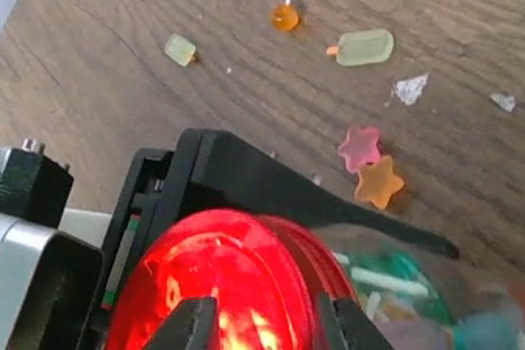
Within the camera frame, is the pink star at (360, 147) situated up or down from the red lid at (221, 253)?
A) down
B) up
B

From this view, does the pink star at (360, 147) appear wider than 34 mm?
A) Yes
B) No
B

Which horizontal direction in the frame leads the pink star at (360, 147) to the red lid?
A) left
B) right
A

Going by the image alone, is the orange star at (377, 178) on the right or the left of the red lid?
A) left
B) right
B

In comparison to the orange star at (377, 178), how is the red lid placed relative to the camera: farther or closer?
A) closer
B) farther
A

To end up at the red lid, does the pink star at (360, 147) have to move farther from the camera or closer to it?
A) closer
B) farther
A

